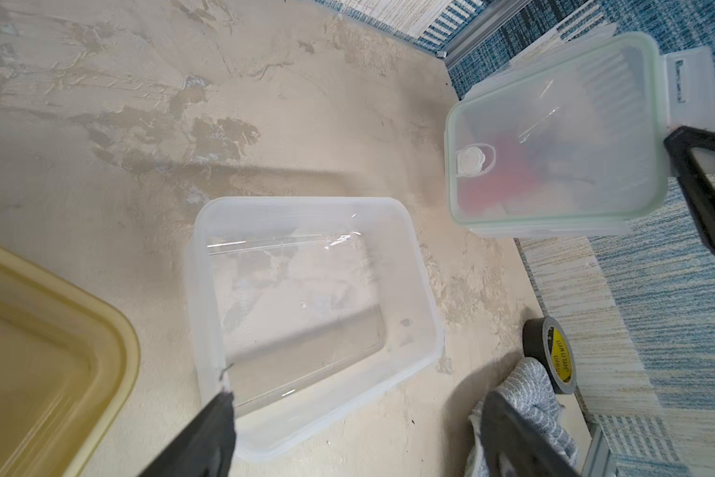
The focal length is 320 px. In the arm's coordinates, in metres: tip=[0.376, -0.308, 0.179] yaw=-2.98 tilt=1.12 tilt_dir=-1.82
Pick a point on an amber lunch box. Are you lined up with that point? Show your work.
Amber lunch box: pixel (8, 366)
Spot straight below the gripper: (202, 407)
Gap right in the picture ≈ -0.096 m
Gap up in the picture ≈ 0.017 m
Picture right, in the arm's axes = (cos(yaw), sin(yaw)) = (cos(-2.98), sin(-2.98)) = (-0.987, -0.161)
Picture up, in the arm's axes = (-sin(yaw), cos(yaw)) = (0.161, -0.987)
Move = gap right × picture right + gap up × picture up = -0.096 × (-0.987, -0.161) + 0.017 × (0.161, -0.987) = (0.097, -0.001) m
Goal = tip + move = (0.376, -0.308) + (0.097, -0.001) = (0.473, -0.309) m
Length of the move = √(0.097² + (-0.001)²) = 0.097 m
Lined up (within 0.02 m)? 0.097 ≥ 0.02, so no
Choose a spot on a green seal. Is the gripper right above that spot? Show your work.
Green seal: pixel (659, 128)
Spot straight below the gripper: (202, 407)
Gap right in the picture ≈ 0.224 m
Gap up in the picture ≈ 0.174 m
Picture right, in the arm's axes = (cos(yaw), sin(yaw)) = (cos(-2.98), sin(-2.98)) = (-0.987, -0.161)
Picture up, in the arm's axes = (-sin(yaw), cos(yaw)) = (0.161, -0.987)
Move = gap right × picture right + gap up × picture up = 0.224 × (-0.987, -0.161) + 0.174 × (0.161, -0.987) = (-0.193, -0.208) m
Goal = tip + move = (0.376, -0.308) + (-0.193, -0.208) = (0.183, -0.516) m
Length of the move = √((-0.193)² + (-0.208)²) = 0.284 m
Lined up (within 0.02 m)? 0.284 ≥ 0.02, so no
